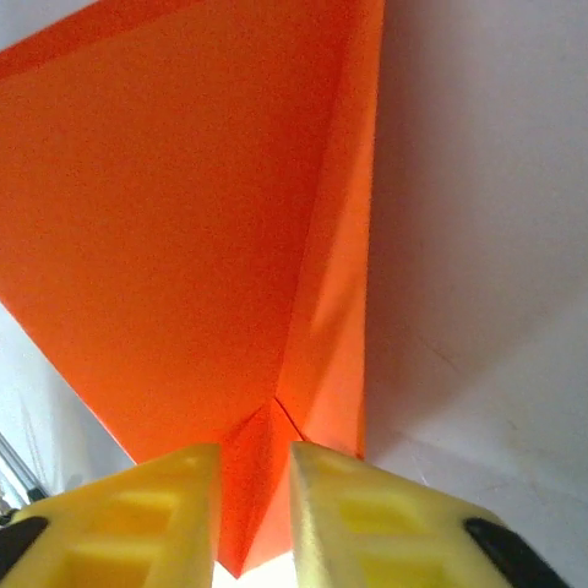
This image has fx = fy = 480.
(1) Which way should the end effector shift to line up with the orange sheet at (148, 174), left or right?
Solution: Left
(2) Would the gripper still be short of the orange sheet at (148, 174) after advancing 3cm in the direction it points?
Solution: No
